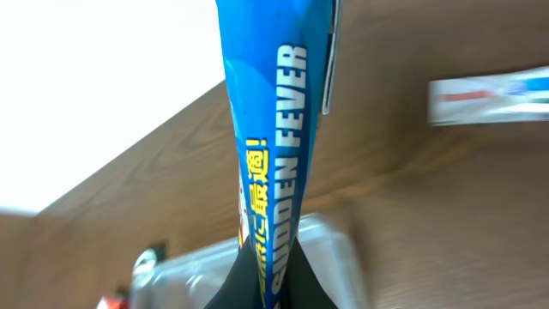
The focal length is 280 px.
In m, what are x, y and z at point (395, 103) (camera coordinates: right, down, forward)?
(0.170, -0.069, 0.383)

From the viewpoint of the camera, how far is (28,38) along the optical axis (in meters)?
0.43

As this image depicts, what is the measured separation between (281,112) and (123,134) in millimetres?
718

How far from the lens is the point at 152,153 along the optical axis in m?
0.66

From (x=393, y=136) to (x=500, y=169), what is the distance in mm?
118

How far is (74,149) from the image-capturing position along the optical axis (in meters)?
0.69

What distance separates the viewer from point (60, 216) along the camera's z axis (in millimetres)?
821

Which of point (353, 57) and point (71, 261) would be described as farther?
point (71, 261)

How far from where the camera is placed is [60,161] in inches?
28.36

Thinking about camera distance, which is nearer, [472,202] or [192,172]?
[472,202]

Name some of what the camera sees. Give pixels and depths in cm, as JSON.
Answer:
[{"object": "white box", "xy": [489, 93], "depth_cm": 29.6}, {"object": "pack", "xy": [274, 146], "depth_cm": 6.1}]

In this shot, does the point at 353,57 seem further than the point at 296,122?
Yes

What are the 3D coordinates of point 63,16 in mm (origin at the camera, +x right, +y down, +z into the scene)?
(-314, -206, 416)

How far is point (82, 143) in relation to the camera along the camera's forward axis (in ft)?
2.22

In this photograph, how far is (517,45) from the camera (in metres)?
0.33

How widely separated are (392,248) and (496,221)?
108 mm

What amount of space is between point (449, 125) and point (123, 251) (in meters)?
0.65

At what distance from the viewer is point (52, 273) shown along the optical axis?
745 millimetres
